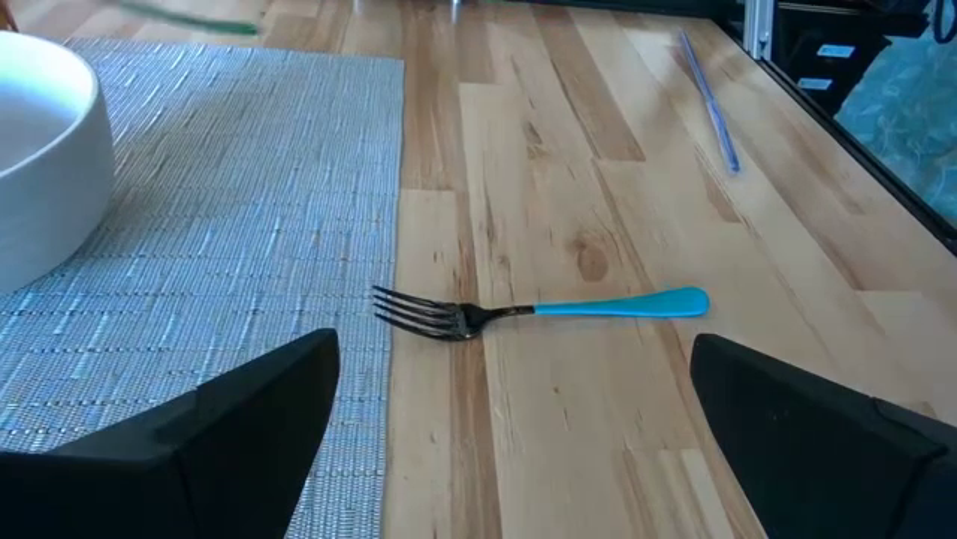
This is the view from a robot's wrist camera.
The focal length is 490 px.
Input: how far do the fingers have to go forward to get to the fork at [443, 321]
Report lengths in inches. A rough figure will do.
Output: Roughly 5 inches.
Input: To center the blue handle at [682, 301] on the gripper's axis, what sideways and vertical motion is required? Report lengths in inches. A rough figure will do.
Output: Go 4 inches right and 2 inches down.
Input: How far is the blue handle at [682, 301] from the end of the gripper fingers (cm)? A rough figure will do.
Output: I'd put it at 18 centimeters.
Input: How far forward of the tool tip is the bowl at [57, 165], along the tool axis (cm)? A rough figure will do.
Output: It's 9 centimeters.
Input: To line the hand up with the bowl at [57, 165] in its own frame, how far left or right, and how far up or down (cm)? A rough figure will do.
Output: The in-plane displacement from the gripper axis to the bowl at [57, 165] amounts to 18 centimeters left and 3 centimeters up.
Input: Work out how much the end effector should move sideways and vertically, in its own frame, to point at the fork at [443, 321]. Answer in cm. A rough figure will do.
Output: Move the gripper 3 centimeters left and 5 centimeters down.
